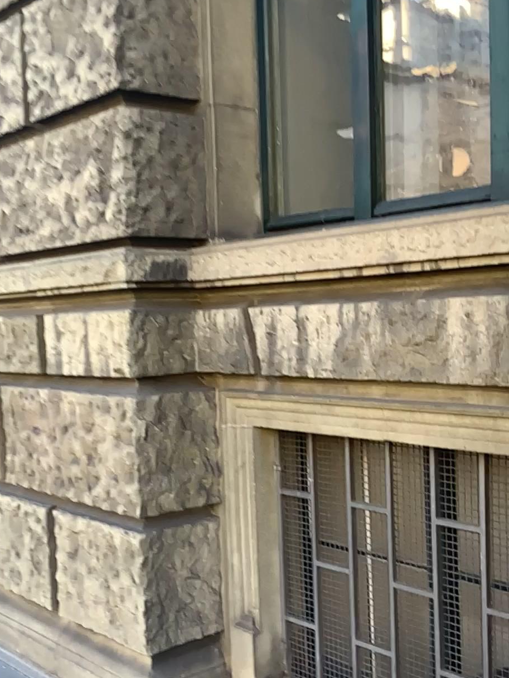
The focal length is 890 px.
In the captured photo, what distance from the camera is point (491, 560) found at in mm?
2642

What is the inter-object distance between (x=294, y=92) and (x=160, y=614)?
222 cm

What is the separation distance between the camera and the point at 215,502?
11.0ft

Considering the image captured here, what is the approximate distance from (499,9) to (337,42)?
1.22 m

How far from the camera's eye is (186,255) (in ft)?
10.6

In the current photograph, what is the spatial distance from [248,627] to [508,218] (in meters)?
2.02

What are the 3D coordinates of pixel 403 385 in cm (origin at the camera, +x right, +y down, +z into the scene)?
(44, 14, 265)

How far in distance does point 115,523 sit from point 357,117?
1709mm

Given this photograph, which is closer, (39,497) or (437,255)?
(437,255)

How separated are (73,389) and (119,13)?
4.62 ft

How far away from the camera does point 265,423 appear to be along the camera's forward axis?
3.09 m

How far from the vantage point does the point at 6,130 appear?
12.2 ft

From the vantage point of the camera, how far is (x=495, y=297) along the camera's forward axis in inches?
93.1

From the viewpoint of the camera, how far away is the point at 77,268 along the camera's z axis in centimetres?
341

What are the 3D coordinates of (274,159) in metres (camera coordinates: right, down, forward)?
(0.08, -0.76, 3.81)

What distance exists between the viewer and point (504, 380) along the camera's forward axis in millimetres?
2382

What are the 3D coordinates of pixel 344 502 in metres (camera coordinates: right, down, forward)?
(0.32, 0.57, 3.09)

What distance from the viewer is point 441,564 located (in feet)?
9.14

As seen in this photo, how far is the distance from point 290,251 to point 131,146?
0.75 m
